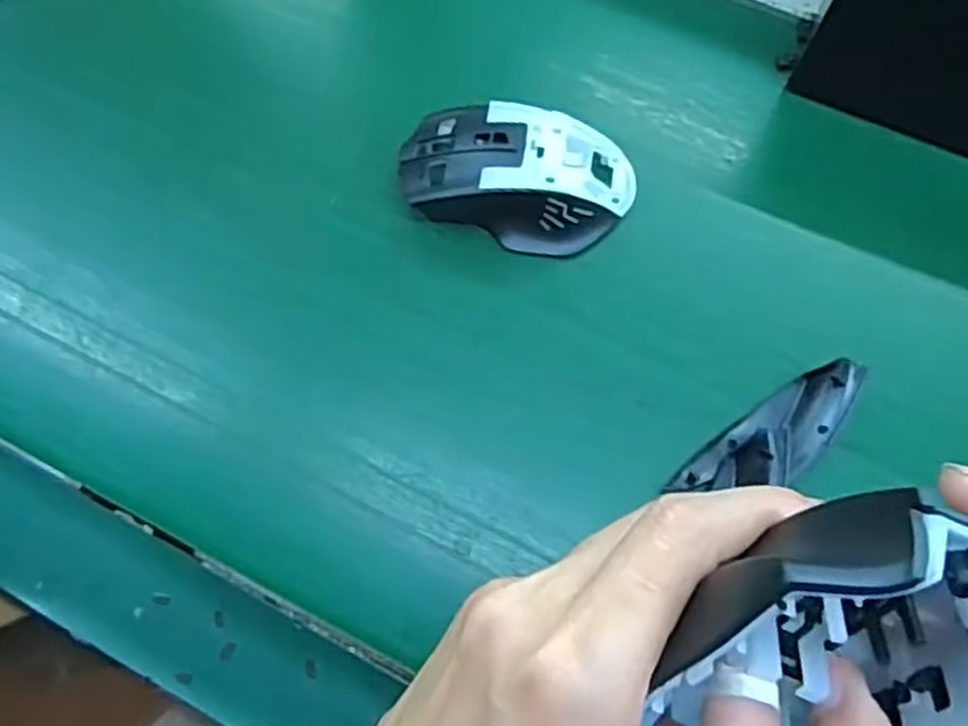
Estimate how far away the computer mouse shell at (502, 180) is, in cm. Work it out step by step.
Edges: (411, 135), (626, 217)
True size ≈ 11.3 cm
Size in pixels = √((626 − 411)² + (217 − 135)²) = 230 px
Focal length ≈ 810 px
Depth = focal length × true size ÷ size in pixels = 810 × 11.3 ÷ 230 = 39.8 cm
